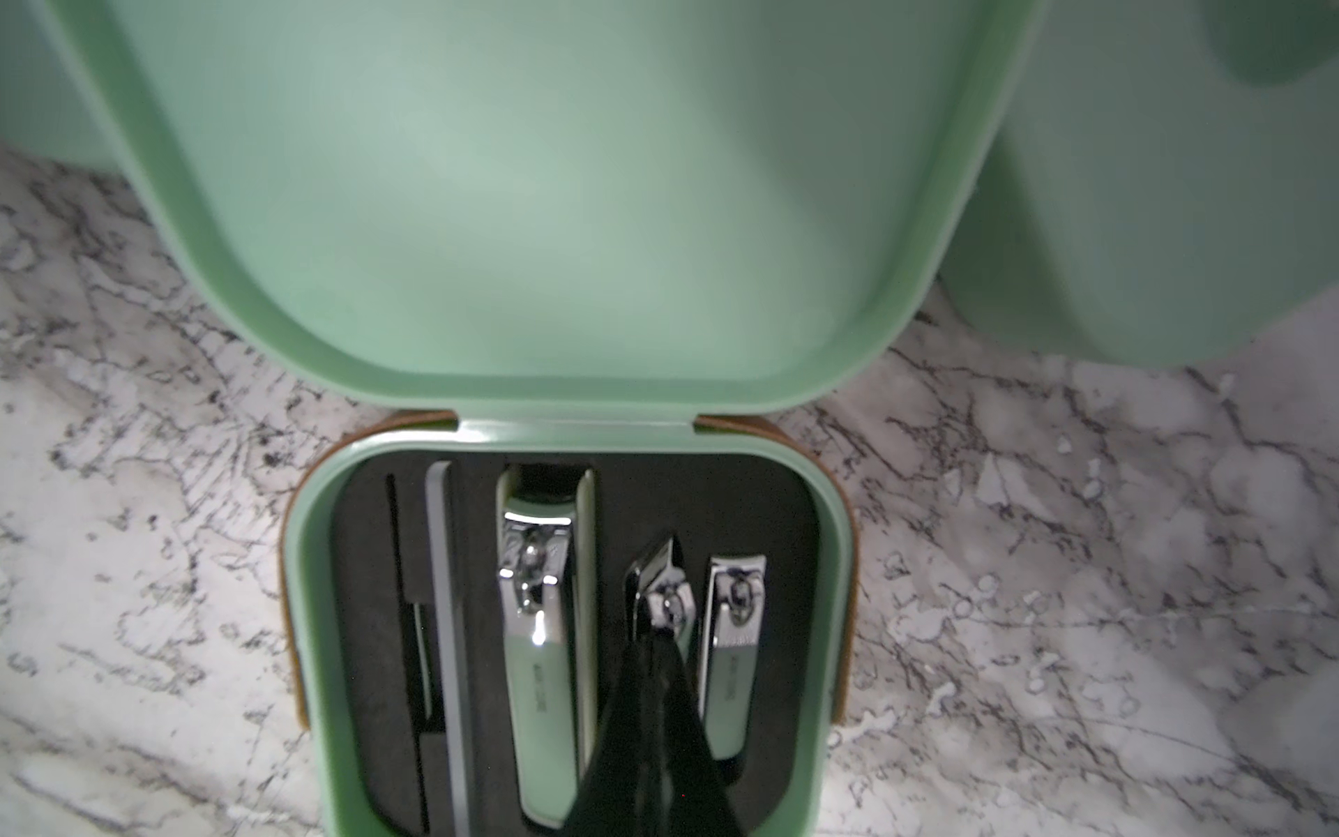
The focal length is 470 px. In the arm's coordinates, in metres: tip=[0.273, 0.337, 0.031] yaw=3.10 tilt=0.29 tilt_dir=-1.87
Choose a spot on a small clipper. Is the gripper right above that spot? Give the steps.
Small clipper: at (732, 620)
Where the gripper would land: (650, 612)
Gap right in the picture ≈ 0.017 m
Gap up in the picture ≈ 0.008 m
Picture right, in the arm's axes = (cos(yaw), sin(yaw)) = (cos(3.10), sin(3.10)) = (-0.999, 0.042)
Picture up, in the arm's axes = (-sin(yaw), cos(yaw)) = (-0.042, -0.999)
Move = gap right * picture right + gap up * picture up = 0.017 * (-0.999, 0.042) + 0.008 * (-0.042, -0.999) = (-0.017, -0.007) m
Goal = tip + move = (0.273, 0.337) + (-0.017, -0.007) = (0.256, 0.330) m
Length of the move = sqrt((-0.017)^2 + (-0.007)^2) = 0.018 m
Lined up (within 0.02 m)? 0.018 < 0.02, so yes
